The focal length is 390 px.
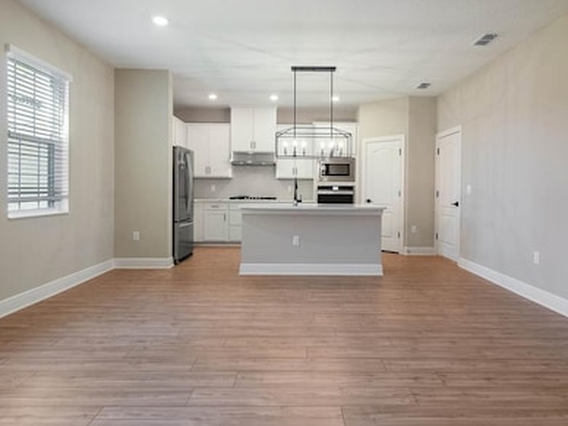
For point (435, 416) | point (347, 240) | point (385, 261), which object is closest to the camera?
point (435, 416)

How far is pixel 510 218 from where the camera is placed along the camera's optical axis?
4.35 meters

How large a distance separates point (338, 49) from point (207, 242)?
4653 mm

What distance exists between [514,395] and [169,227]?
462 cm

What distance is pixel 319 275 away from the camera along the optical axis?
5.17 metres

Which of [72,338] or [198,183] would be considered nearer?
[72,338]

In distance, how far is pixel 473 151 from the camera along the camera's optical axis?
5.28m

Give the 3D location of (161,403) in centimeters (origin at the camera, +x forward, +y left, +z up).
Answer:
(214, 63, -98)

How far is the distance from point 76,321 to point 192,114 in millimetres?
5344

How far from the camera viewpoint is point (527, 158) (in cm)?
398

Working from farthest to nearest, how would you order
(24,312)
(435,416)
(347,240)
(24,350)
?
(347,240), (24,312), (24,350), (435,416)

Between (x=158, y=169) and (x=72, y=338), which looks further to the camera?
(x=158, y=169)

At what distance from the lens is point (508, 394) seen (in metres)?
2.15

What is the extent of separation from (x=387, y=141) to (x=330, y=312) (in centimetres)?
427

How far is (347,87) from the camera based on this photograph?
20.1 ft

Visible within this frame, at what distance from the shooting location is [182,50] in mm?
4583

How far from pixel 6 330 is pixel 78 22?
2913mm

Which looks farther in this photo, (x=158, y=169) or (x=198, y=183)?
(x=198, y=183)

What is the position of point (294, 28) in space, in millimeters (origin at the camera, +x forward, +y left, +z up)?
(3862, -118, 1874)

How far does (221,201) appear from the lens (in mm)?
7639

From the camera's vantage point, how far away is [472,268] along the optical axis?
17.5 feet

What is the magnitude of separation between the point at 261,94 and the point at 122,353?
16.3 ft

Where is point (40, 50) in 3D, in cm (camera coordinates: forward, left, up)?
(392, 240, 162)
